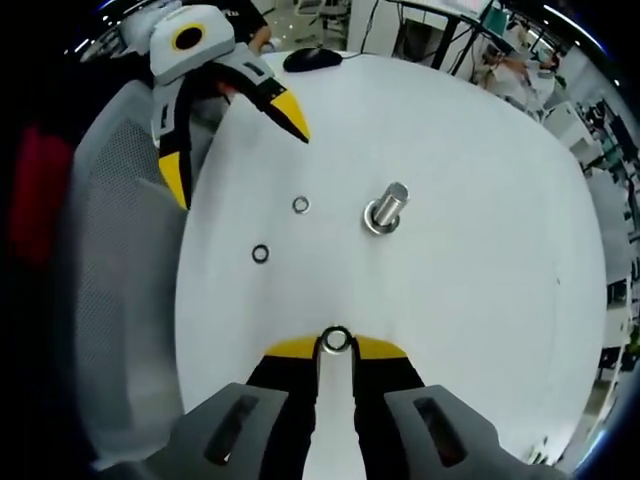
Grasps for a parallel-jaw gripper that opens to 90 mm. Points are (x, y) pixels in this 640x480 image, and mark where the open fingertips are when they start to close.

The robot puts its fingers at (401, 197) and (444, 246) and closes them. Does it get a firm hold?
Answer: No

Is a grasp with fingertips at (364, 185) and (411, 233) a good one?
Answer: Yes

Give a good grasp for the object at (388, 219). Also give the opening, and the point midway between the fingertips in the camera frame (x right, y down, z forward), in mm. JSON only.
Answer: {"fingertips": [[368, 195], [406, 223]], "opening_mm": 41, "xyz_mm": [53, -31, 181]}

